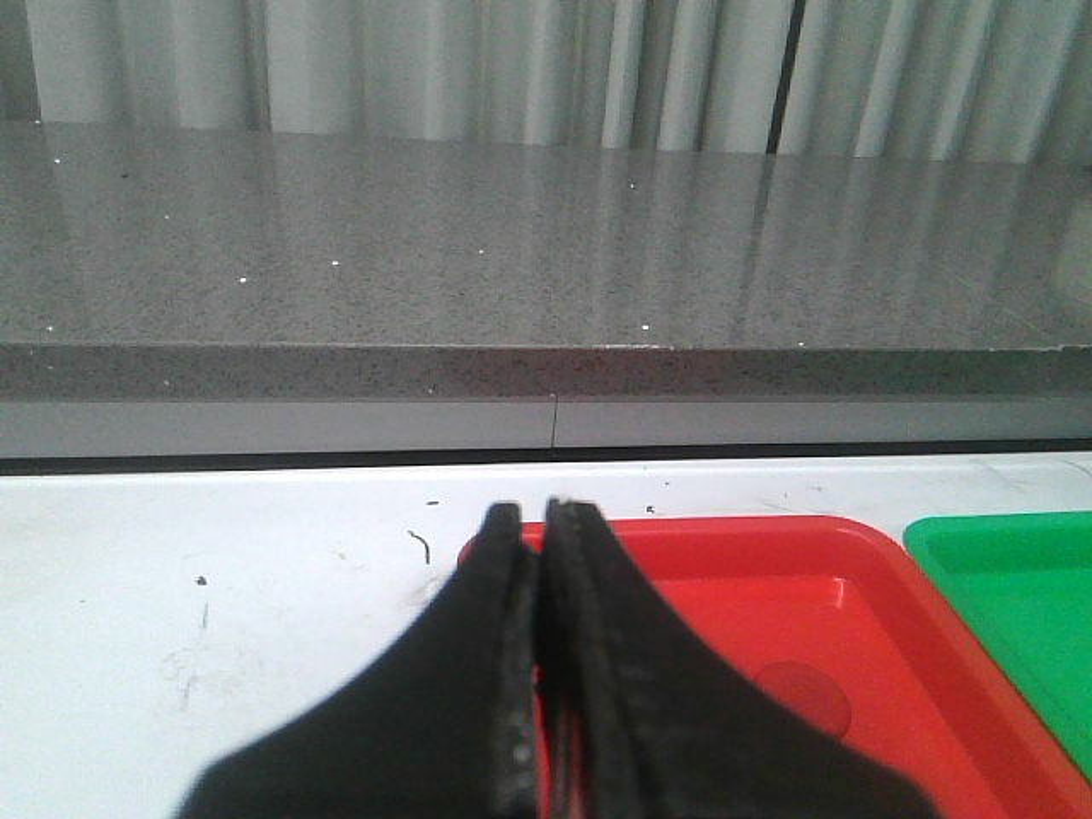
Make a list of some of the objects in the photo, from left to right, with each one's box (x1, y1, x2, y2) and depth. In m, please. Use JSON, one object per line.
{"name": "red plastic tray", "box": [611, 517, 1092, 819], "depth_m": 0.485}
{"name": "green plastic tray", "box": [904, 512, 1092, 780], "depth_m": 0.521}

